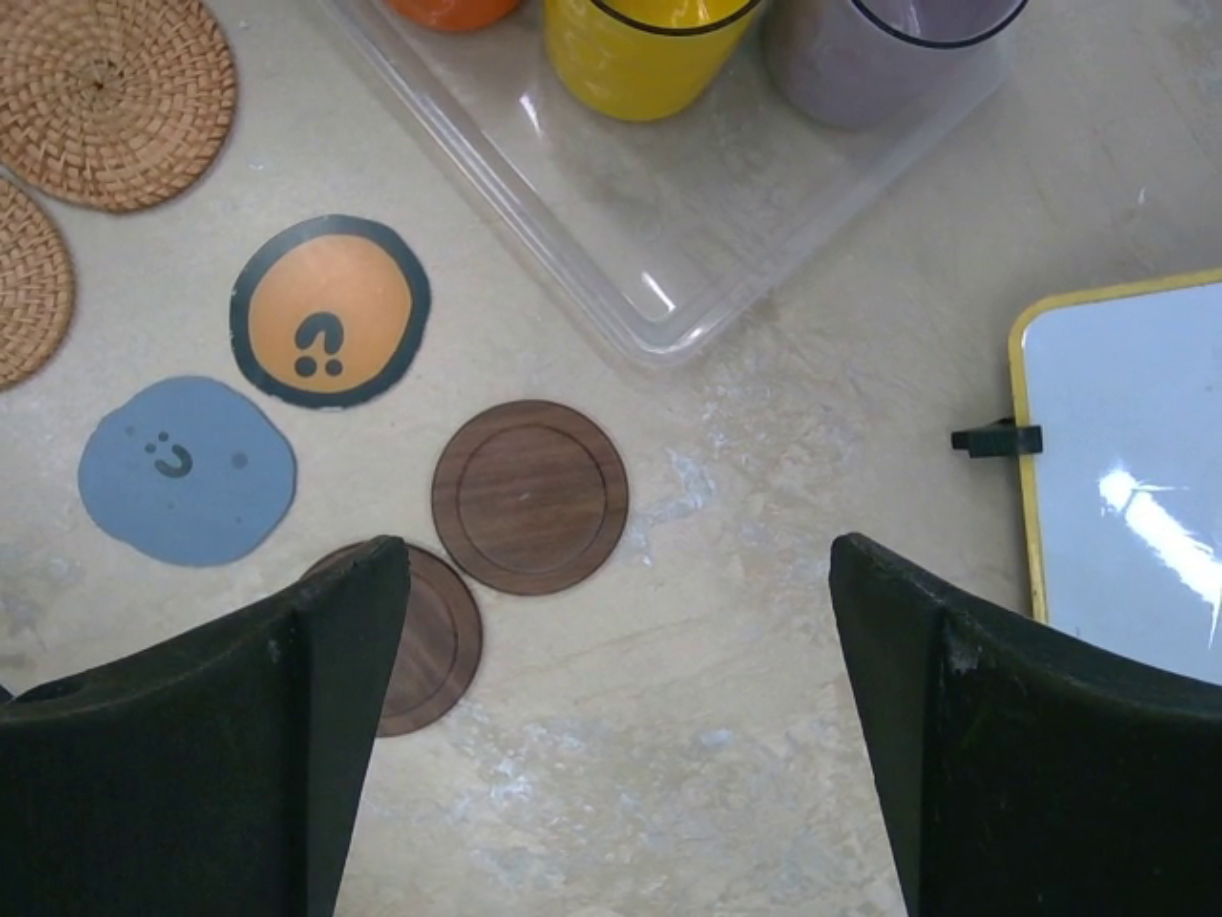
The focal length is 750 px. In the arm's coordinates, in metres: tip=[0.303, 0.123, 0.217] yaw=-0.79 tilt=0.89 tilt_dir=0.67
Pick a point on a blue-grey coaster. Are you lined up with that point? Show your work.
Blue-grey coaster: at (184, 476)
Spot straight below the gripper: (565, 499)
Offset right in the image ≈ -0.168 m
Offset up in the image ≈ 0.012 m
Image right, in the arm's axes = (cos(yaw), sin(yaw)) = (cos(-0.79), sin(-0.79)) = (0.704, -0.710)
Image up, in the arm's axes = (-sin(yaw), cos(yaw)) = (0.710, 0.704)
Move = offset right · image right + offset up · image up = -0.168 · (0.704, -0.710) + 0.012 · (0.710, 0.704) = (-0.110, 0.128) m
Goal = tip + move = (0.303, 0.123) + (-0.110, 0.128) = (0.193, 0.251) m
Distance to move = √((-0.110)² + 0.128²) = 0.169 m
Lined up (within 0.02 m)? 0.169 ≥ 0.02, so no
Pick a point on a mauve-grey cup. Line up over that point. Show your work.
Mauve-grey cup: at (850, 62)
Spot straight below the gripper: (565, 499)
Offset right in the image ≈ 0.115 m
Offset up in the image ≈ 0.180 m
Image right, in the arm's axes = (cos(yaw), sin(yaw)) = (cos(-0.79), sin(-0.79)) = (0.704, -0.710)
Image up, in the arm's axes = (-sin(yaw), cos(yaw)) = (0.710, 0.704)
Move = offset right · image right + offset up · image up = 0.115 · (0.704, -0.710) + 0.180 · (0.710, 0.704) = (0.209, 0.045) m
Goal = tip + move = (0.303, 0.123) + (0.209, 0.045) = (0.512, 0.168) m
Distance to move = √(0.209² + 0.045²) = 0.214 m
Lined up before the move (within 0.02 m)? 0.214 ≥ 0.02, so no
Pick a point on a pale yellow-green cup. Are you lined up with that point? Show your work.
Pale yellow-green cup: at (638, 58)
Spot straight below the gripper: (565, 499)
Offset right in the image ≈ 0.025 m
Offset up in the image ≈ 0.172 m
Image right, in the arm's axes = (cos(yaw), sin(yaw)) = (cos(-0.79), sin(-0.79)) = (0.704, -0.710)
Image up, in the arm's axes = (-sin(yaw), cos(yaw)) = (0.710, 0.704)
Move = offset right · image right + offset up · image up = 0.025 · (0.704, -0.710) + 0.172 · (0.710, 0.704) = (0.140, 0.103) m
Goal = tip + move = (0.303, 0.123) + (0.140, 0.103) = (0.443, 0.226) m
Distance to move = √(0.140² + 0.103²) = 0.174 m
Lined up (within 0.02 m)? 0.174 ≥ 0.02, so no
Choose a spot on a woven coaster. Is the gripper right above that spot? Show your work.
Woven coaster: at (117, 86)
Spot straight below the gripper: (565, 499)
Offset right in the image ≈ -0.191 m
Offset up in the image ≈ 0.179 m
Image right, in the arm's axes = (cos(yaw), sin(yaw)) = (cos(-0.79), sin(-0.79)) = (0.704, -0.710)
Image up, in the arm's axes = (-sin(yaw), cos(yaw)) = (0.710, 0.704)
Move = offset right · image right + offset up · image up = -0.191 · (0.704, -0.710) + 0.179 · (0.710, 0.704) = (-0.007, 0.262) m
Goal = tip + move = (0.303, 0.123) + (-0.007, 0.262) = (0.296, 0.385) m
Distance to move = √((-0.007)² + 0.262²) = 0.262 m
Lined up (within 0.02 m)? 0.262 ≥ 0.02, so no
